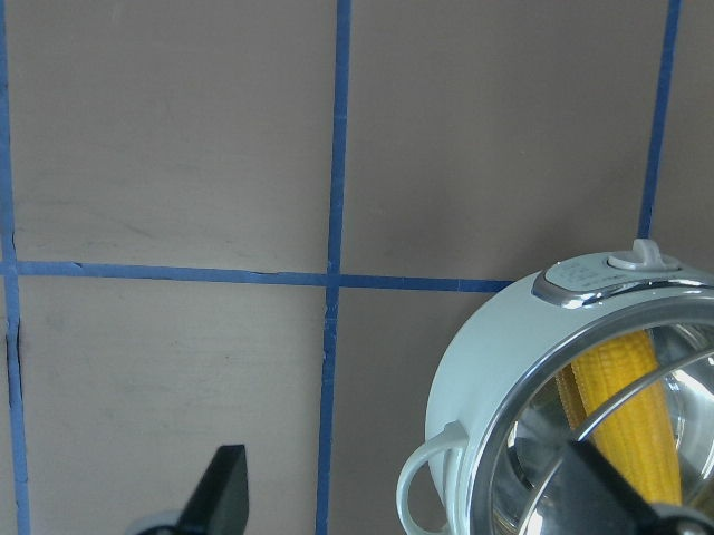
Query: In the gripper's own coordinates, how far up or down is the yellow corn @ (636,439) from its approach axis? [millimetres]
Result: down by 68
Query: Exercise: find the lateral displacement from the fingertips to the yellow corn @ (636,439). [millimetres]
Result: right by 163
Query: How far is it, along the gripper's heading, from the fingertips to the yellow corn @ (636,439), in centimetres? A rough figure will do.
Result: 16
